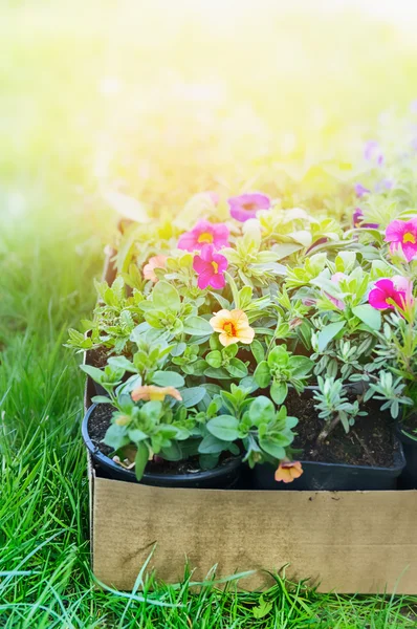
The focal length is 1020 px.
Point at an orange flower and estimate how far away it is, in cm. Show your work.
Pixel: (155, 393)
Opposite edges: (131, 393), (179, 393)
Size in pixels = 179 - 131 = 48 px
True size ≈ 3.3 cm
Distance from the camera = focal length * true size / size in pixels = 1020 * 3.3 / 48 = 70.1 cm
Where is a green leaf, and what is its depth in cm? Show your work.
Pixel: (140, 459)
Opposite edges: (139, 480), (143, 441)
Size in pixels = sqrt((143 - 139)^2 + (480 - 441)^2) = 39 px
True size ≈ 2.6 cm
Distance from the camera = focal length * true size / size in pixels = 1020 * 2.6 / 39 = 68.0 cm
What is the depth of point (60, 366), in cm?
97.3
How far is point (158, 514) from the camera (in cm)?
73.7
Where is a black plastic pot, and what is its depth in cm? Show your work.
Pixel: (184, 481)
Opposite edges: (90, 454), (235, 483)
Size in pixels = sqrt((235 - 90)^2 + (483 - 454)^2) = 148 px
True size ≈ 10.7 cm
Distance from the camera = focal length * true size / size in pixels = 1020 * 10.7 / 148 = 73.7 cm
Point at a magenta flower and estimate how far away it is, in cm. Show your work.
Pixel: (204, 236)
Opposite edges: (178, 242), (227, 231)
Size in pixels = sqrt((227 - 178)^2 + (242 - 231)^2) = 50 px
True size ≈ 4.3 cm
Distance from the camera = focal length * true size / size in pixels = 1020 * 4.3 / 50 = 87.7 cm
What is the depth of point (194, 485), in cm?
74.4
